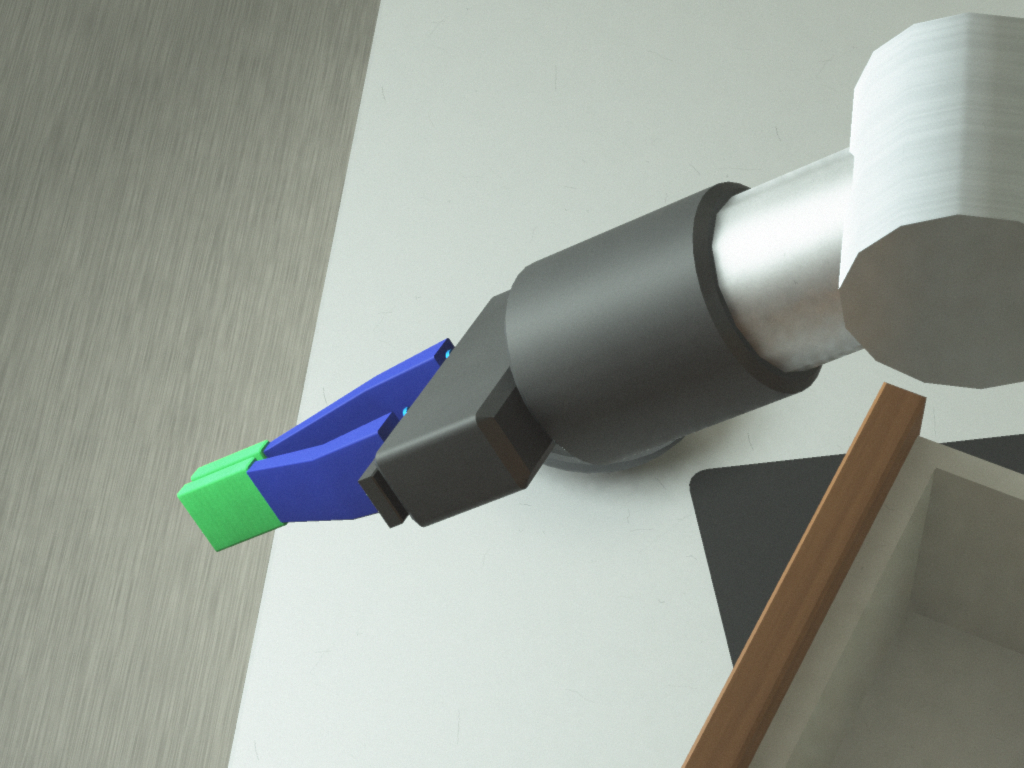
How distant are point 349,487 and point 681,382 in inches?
4.99

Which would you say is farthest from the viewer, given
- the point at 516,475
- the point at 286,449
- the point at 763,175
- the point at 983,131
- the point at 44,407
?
the point at 44,407

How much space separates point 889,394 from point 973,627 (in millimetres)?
83

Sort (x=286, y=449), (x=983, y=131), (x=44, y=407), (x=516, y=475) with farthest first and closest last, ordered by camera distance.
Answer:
1. (x=44, y=407)
2. (x=286, y=449)
3. (x=516, y=475)
4. (x=983, y=131)

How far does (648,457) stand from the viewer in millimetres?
1461

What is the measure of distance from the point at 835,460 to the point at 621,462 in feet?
0.331

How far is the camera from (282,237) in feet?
8.671

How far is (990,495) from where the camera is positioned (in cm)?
90.4

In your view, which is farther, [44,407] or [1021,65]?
[44,407]

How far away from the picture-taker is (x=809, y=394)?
1.518 metres

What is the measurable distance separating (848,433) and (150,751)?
951mm

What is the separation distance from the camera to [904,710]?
0.933 metres

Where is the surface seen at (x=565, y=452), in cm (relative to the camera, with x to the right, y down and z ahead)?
(2.3, 2.9, 148.8)

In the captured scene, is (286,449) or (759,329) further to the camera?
(286,449)

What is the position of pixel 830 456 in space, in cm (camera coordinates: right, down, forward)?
(13.8, 3.1, 149.6)

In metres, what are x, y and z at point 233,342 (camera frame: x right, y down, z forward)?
(-0.207, -0.031, 2.574)

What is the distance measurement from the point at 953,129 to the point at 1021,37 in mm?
41

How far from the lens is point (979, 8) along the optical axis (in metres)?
1.677

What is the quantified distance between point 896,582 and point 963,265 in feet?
0.281

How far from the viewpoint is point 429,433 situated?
1005 millimetres

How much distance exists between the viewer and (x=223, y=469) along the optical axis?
1.102 m

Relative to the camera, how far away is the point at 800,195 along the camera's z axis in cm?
96.0

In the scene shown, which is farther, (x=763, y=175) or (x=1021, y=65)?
(x=763, y=175)
